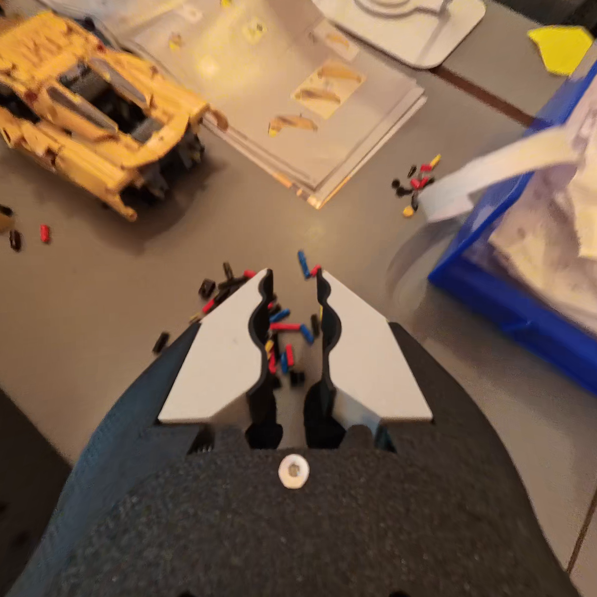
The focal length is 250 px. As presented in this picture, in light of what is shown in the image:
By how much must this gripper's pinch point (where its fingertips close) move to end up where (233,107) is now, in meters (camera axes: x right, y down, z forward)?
(-0.065, -0.181, 0.105)

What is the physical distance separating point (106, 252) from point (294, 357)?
180 millimetres

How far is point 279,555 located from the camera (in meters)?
0.040

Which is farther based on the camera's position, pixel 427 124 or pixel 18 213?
pixel 427 124

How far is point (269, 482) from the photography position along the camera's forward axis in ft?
0.157

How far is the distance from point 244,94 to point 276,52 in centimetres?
6.4

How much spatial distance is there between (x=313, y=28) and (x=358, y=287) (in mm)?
306

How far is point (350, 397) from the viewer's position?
68 millimetres

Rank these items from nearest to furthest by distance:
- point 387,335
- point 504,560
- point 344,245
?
point 504,560
point 387,335
point 344,245

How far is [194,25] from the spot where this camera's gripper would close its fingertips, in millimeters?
294

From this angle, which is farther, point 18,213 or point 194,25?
point 194,25

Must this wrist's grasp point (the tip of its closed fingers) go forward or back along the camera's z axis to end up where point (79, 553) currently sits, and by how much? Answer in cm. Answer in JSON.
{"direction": "back", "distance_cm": 11.2}

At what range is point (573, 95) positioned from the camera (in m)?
0.148

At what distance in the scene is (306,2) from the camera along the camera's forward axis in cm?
28.0

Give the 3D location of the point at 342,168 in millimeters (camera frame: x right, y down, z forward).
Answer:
(43, -128, 246)

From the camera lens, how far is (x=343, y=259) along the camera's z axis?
219mm

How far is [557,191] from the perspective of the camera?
6.69 inches

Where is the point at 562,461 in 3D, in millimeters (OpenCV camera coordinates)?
(190, 117, 180)

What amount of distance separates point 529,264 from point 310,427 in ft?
0.595

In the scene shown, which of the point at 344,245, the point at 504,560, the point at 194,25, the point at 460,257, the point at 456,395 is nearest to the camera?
the point at 504,560

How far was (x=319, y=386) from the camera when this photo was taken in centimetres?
18.8

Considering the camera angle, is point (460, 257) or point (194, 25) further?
point (194, 25)

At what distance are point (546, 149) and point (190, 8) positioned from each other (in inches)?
13.55

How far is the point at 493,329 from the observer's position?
0.206 metres

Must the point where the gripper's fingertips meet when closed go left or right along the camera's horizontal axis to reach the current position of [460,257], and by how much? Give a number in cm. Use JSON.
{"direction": "right", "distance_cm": 10.8}

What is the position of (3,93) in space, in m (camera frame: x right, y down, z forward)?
(-0.236, -0.165, 0.201)

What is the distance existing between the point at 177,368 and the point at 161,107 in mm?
215
